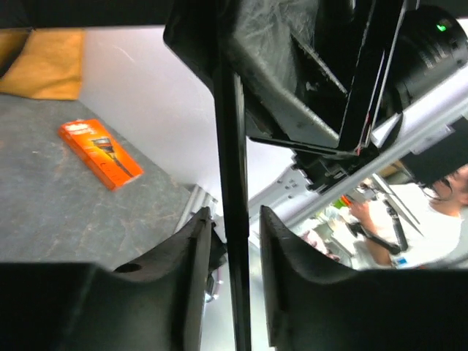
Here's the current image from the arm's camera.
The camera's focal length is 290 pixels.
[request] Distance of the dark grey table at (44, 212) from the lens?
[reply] about 48.8 cm
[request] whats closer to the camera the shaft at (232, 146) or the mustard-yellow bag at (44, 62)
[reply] the shaft
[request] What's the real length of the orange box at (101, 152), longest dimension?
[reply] about 18.5 cm
